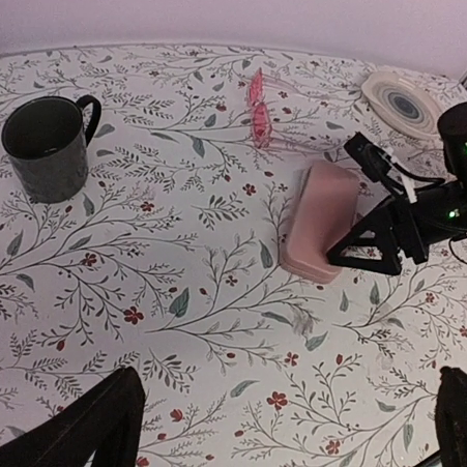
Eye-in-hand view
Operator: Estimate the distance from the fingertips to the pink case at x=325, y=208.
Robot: 33 cm
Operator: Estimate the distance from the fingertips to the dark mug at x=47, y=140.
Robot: 40 cm
